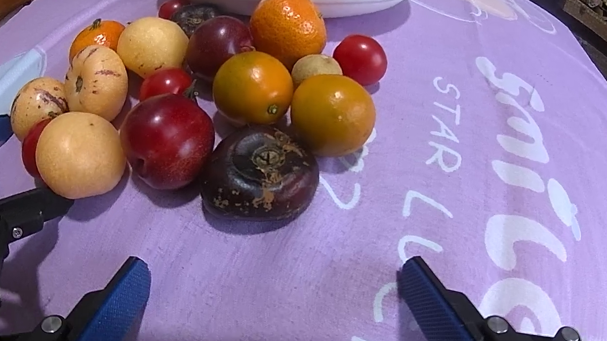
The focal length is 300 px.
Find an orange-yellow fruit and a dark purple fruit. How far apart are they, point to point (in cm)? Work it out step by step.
Orange-yellow fruit: pixel (332, 112), depth: about 12.4 cm
Dark purple fruit: pixel (258, 174), depth: about 11.6 cm
Difference across the image: about 4.0 cm
Depth difference = 12.4 - 11.6 = 0.8 cm
Total distance = sqrt(difference across the image^2 + depth difference^2) = sqrt(4.0^2 + 0.8^2) = 4.1 cm
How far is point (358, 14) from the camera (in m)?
0.204
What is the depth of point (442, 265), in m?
0.115
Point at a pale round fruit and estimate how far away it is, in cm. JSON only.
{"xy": [80, 157], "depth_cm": 11.0}
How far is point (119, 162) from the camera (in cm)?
12.7
